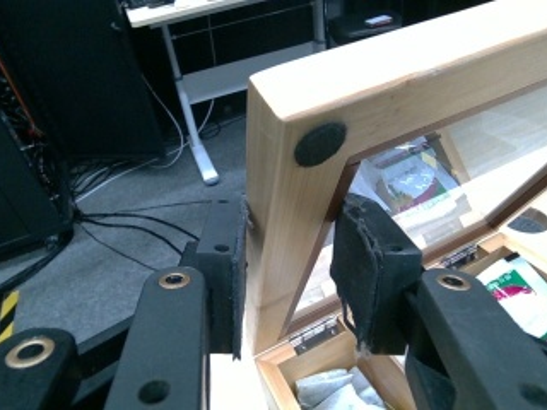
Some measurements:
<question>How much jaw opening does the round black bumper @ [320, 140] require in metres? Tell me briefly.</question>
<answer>I'd put it at 0.013 m.</answer>
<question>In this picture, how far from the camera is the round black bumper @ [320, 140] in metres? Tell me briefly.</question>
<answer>That's 0.077 m.</answer>
